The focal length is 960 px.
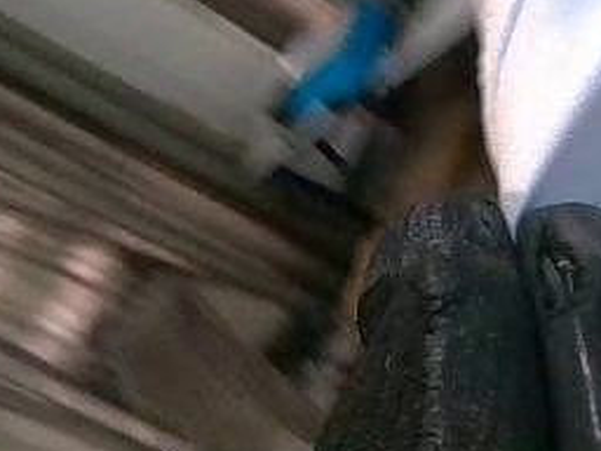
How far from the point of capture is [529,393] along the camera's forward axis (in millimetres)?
67

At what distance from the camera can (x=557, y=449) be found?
64 mm

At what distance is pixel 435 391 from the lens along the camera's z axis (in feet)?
0.217

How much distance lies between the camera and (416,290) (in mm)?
77

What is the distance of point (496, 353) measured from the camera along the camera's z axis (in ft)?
0.228

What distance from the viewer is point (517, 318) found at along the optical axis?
0.075 m

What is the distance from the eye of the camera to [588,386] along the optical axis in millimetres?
64

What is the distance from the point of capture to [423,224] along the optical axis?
91 millimetres

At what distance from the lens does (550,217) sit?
84 millimetres

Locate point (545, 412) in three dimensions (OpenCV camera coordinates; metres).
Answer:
(0.017, 0.013, 0.067)

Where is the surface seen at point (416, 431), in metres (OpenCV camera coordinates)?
(0.008, 0.014, 0.064)

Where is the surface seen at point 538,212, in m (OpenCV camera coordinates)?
(0.023, -0.001, 0.090)
